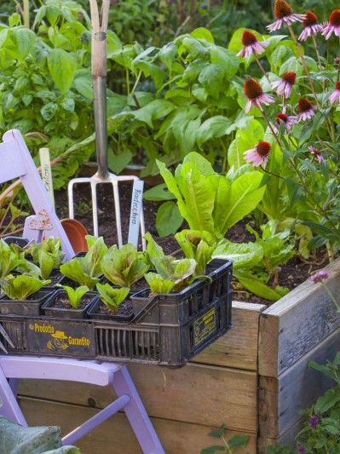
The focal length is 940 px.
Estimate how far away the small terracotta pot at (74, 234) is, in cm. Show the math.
Endpoints: (68, 218), (84, 252)
Real size ≈ 11.0 cm
Size in the image = √((84 - 68)² + (252 - 218)²) = 38 px
Depth = focal length · real size / size in the image = 940 · 11.0 / 38 = 272.1 cm
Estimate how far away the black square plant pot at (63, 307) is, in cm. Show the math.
Endpoints: (42, 310), (97, 294)
Real size ≈ 12.4 cm
Size in the image = √((97 - 42)² + (310 - 294)²) = 57 px
Depth = focal length · real size / size in the image = 940 · 12.4 / 57 = 204.5 cm
